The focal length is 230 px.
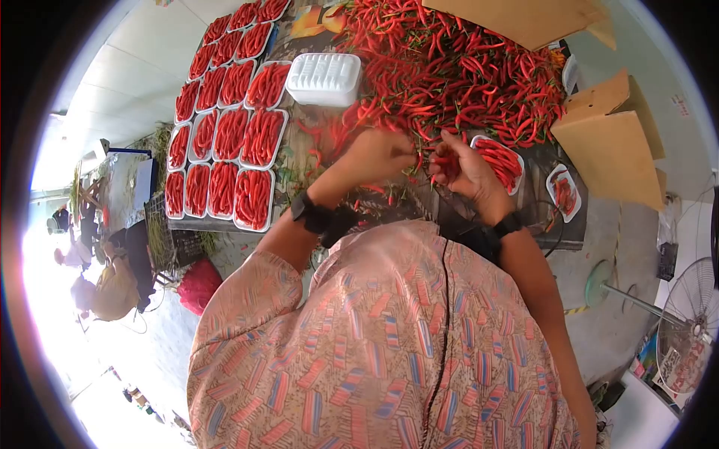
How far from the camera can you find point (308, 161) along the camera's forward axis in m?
0.430

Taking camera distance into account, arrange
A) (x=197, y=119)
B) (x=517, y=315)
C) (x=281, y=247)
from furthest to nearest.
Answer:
(x=197, y=119) > (x=281, y=247) > (x=517, y=315)

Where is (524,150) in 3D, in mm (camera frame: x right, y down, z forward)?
(331, -201, 424)

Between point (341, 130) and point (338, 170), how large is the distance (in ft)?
0.574

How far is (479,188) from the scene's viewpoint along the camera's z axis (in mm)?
305

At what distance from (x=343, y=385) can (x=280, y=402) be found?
4.4cm

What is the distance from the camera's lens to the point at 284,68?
14.35 inches

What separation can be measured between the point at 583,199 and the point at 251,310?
749 mm

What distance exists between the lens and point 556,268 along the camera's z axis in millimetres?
1280

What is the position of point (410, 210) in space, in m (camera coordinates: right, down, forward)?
(0.060, -0.054, 0.449)

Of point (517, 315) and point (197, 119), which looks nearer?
point (517, 315)

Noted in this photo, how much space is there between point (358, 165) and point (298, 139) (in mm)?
222

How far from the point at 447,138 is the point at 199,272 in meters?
1.430

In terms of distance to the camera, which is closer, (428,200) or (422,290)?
(422,290)

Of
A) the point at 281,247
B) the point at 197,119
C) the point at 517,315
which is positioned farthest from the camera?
the point at 197,119

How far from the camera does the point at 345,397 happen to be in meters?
0.116

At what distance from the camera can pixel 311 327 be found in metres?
0.164

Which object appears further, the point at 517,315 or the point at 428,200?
the point at 428,200

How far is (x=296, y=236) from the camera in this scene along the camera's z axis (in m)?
0.296

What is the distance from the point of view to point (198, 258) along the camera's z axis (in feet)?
3.720

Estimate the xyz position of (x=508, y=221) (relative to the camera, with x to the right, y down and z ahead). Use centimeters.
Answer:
(17.9, -2.3, 28.5)

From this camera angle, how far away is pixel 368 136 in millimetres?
288

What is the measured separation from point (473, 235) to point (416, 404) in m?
0.242
